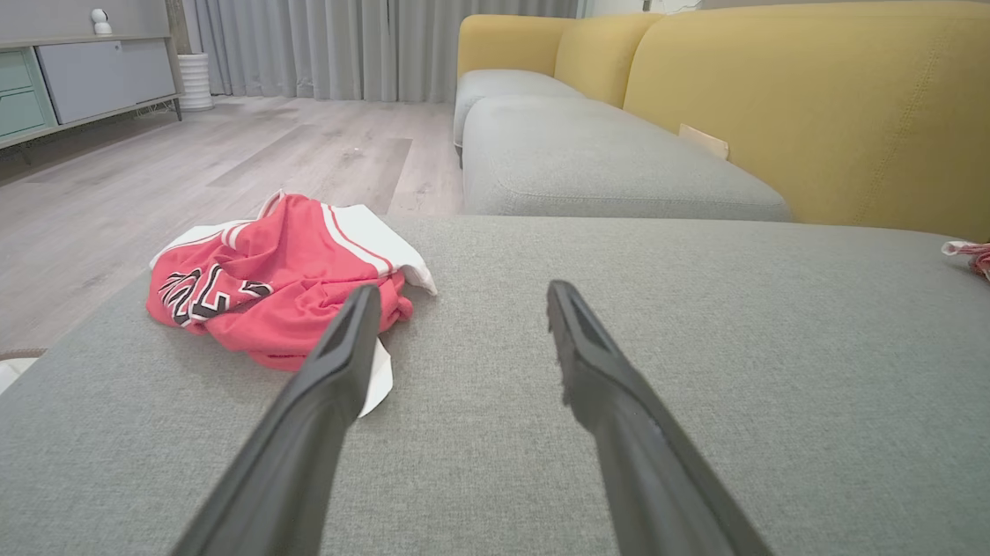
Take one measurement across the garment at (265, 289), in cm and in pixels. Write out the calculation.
Physical size ~ 17.7 cm
Edge pixels: (181, 327), (394, 232)
Size in the image = sqrt((394 - 181)**2 + (327 - 232)**2) = 233 px
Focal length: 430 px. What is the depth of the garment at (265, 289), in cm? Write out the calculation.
Distance from the camera = focal length * physical size / size in the image = 430 * 17.7 / 233 = 32.7 cm
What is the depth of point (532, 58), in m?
2.776
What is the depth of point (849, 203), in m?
0.707
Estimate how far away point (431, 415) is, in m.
0.249
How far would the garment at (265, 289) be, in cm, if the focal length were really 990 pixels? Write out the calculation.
Distance from the camera = focal length * physical size / size in the image = 990 * 17.7 / 233 = 75.2 cm
